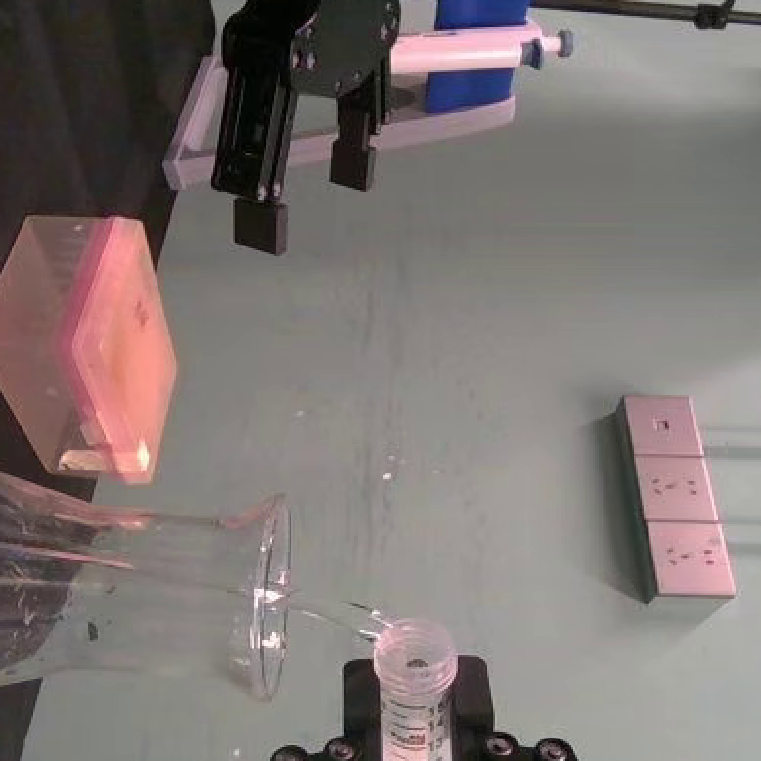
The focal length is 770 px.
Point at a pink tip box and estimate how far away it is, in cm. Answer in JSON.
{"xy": [73, 333], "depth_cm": 32.2}
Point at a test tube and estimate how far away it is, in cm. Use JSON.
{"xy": [415, 656], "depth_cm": 15.1}
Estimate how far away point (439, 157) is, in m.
1.177
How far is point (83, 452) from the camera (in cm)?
38.6
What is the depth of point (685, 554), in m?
0.818
